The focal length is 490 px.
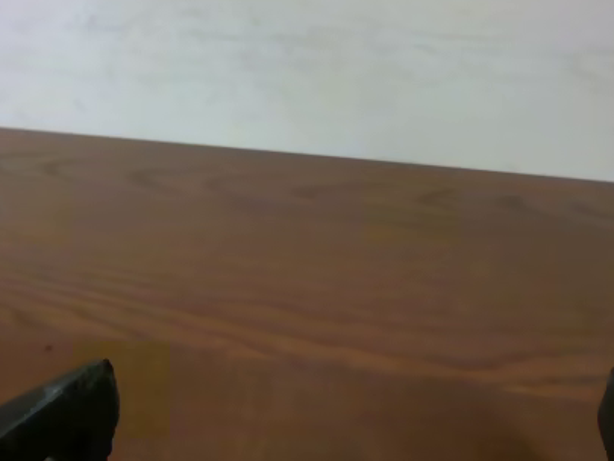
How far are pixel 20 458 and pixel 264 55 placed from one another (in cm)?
56.1

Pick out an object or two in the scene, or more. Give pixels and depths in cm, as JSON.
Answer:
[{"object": "pale wall", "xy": [364, 44], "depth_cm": 54.9}]

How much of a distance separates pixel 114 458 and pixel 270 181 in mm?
348

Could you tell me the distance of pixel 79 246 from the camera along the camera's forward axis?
1.506 feet

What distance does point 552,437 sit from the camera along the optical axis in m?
0.271

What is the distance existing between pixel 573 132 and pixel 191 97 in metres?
0.465

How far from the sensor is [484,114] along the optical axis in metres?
0.553

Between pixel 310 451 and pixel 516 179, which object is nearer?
pixel 310 451

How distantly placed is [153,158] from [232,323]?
1.086 feet

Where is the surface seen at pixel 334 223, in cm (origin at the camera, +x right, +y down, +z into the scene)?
(2.8, -0.7, 48.6)

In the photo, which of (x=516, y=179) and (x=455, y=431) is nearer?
(x=455, y=431)

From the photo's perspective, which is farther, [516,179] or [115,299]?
[516,179]

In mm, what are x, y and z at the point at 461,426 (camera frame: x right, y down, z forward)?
(91, 115, 282)

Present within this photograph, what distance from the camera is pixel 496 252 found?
435 millimetres

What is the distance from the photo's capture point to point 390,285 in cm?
39.7

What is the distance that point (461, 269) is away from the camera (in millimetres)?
416

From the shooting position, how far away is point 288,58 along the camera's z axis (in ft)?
1.892

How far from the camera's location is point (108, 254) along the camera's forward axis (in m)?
0.446
